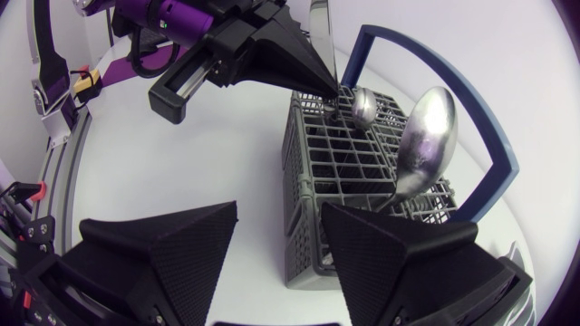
Looking at the point at [237, 183] and the point at [253, 17], the camera sits closer to the point at [253, 17].
As the crow flies, the point at [157, 292] to the point at [131, 207] is 24.0 centimeters.
Between the point at [343, 146] and the point at [227, 199], the object deeper in the scene is the point at [227, 199].
The depth at the point at [131, 207] is 21.3 centimeters.
Measured from the camera, the point at [157, 292] is 3.9 centimeters away.
In the real scene, the point at [227, 199] and the point at [253, 17] are separated by 20.7 centimeters, point to point.
Looking through the camera, the point at [174, 112] is about 9.2 centimeters away.
